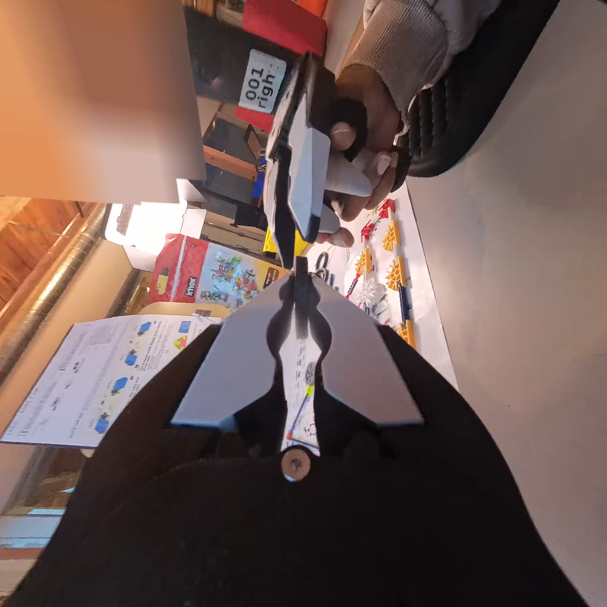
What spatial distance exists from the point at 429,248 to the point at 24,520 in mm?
4332

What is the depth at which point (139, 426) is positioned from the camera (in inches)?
2.46

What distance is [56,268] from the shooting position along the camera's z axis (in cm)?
293.8

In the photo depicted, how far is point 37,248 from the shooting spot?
3.340 m

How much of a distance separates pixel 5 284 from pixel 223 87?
4558 mm

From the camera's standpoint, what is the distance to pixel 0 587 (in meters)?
1.571

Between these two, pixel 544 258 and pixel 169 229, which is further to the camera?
pixel 169 229

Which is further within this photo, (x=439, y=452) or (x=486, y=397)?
(x=486, y=397)

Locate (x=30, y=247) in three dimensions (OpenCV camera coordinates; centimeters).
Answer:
(-347.3, -71.0, 324.0)

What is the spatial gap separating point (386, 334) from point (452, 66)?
0.297 meters

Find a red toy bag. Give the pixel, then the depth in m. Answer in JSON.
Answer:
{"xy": [210, 276], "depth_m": 0.682}

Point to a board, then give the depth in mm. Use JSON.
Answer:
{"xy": [98, 377], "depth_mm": 556}

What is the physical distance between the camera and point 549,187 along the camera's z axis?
15.3 centimetres

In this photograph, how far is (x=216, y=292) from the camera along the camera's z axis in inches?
27.40

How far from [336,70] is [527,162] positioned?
0.595 m

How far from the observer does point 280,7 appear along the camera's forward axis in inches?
32.44

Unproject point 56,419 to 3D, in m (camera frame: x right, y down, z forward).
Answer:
(-0.504, 0.238, 0.520)

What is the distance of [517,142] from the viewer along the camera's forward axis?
0.593 ft

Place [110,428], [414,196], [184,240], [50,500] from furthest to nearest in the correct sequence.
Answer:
[50,500], [184,240], [414,196], [110,428]
